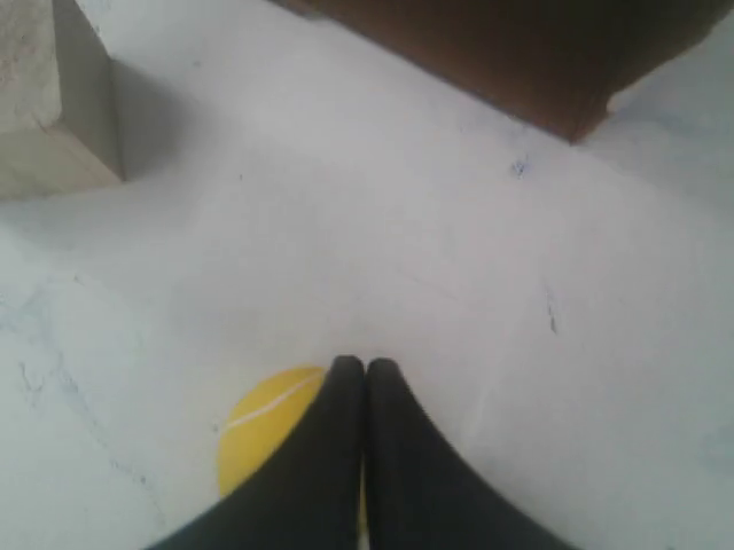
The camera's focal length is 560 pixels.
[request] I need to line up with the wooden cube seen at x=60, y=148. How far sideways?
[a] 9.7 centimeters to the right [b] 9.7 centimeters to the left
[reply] [b]
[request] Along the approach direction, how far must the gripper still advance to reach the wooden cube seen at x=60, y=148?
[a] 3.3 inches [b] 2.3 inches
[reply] [a]
